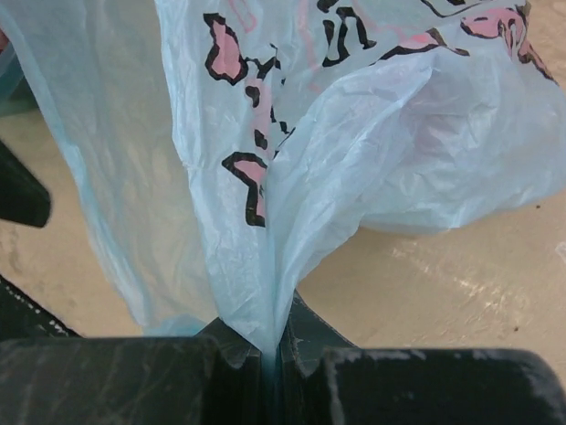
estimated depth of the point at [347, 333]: 28.8 cm.
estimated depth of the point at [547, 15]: 28.8 cm.
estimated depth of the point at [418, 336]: 27.8 cm.
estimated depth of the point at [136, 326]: 32.1 cm.
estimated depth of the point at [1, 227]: 35.6 cm.
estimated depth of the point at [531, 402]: 3.0 cm.
